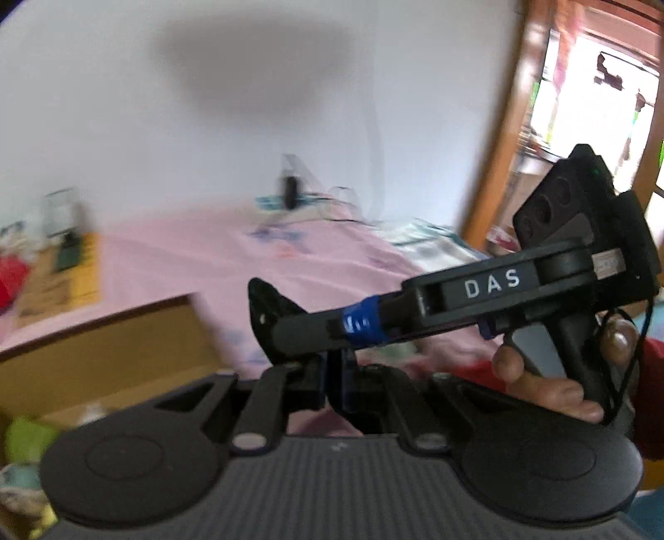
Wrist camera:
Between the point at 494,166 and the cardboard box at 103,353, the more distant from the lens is the point at 494,166.
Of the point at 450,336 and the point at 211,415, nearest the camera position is the point at 211,415.
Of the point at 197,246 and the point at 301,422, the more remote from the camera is the point at 197,246.
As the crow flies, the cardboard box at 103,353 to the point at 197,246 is 12.6 in.
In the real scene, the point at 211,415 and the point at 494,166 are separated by 60.6 in, point to point.
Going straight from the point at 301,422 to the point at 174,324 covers 6.6 in.
